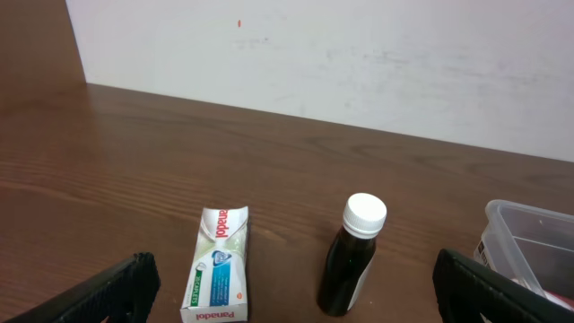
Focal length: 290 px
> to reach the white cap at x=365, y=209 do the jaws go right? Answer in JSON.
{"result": true}
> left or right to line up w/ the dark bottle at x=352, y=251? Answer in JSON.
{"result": "right"}
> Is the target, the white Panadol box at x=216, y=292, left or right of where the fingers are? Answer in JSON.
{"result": "left"}
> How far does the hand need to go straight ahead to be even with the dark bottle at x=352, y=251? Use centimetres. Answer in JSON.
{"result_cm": 9.8}
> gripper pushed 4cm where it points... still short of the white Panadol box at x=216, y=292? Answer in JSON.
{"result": true}
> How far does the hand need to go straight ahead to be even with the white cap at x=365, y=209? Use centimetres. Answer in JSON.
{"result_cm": 10.6}
